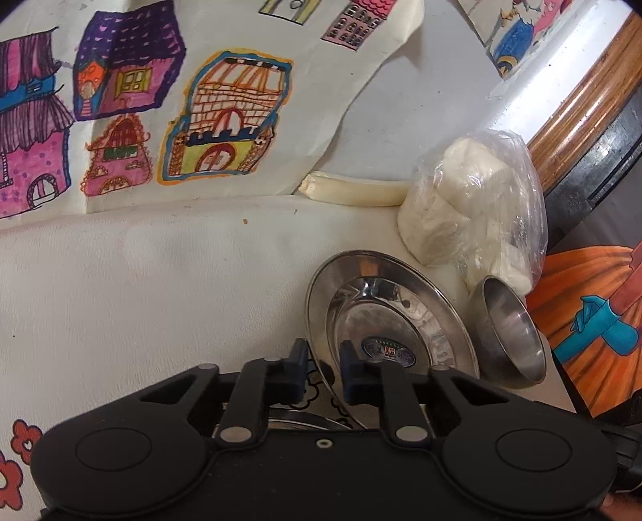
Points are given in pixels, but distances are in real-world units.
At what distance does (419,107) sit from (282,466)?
33.1 centimetres

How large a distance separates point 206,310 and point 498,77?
438 millimetres

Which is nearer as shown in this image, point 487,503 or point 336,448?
point 487,503

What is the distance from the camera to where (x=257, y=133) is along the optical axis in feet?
0.64

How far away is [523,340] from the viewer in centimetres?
27.5

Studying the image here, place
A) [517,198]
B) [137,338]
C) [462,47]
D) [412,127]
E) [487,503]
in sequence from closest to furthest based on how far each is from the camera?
[487,503] → [137,338] → [462,47] → [517,198] → [412,127]

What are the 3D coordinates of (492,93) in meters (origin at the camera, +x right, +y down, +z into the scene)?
(0.237, -0.258, 0.316)

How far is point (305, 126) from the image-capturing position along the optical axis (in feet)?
0.71

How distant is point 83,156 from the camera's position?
0.12 m

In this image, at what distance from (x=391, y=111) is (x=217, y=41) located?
0.19 metres

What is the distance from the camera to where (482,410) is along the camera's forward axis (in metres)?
0.06

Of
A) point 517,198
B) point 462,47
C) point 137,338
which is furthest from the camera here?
point 517,198

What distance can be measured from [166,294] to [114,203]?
80 mm

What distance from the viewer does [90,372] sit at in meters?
0.11

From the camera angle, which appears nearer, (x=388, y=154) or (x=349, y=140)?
(x=349, y=140)

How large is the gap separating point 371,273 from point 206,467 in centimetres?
19.6

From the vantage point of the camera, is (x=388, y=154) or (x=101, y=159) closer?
(x=101, y=159)

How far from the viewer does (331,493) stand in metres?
0.04

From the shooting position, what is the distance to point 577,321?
57.5cm

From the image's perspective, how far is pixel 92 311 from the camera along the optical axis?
122 mm

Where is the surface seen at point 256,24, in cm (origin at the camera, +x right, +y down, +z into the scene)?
(-3.8, -14.1, 12.0)

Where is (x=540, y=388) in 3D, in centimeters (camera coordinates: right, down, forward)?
(30.0, 15.6, 31.4)

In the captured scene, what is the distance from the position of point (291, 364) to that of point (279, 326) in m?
0.08
